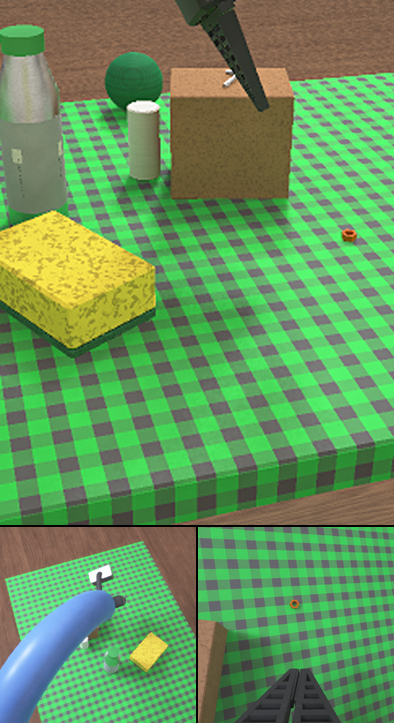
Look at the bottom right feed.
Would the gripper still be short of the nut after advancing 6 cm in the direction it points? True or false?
True
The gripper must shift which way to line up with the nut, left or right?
left
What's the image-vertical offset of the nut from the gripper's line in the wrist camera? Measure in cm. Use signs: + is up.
1.9
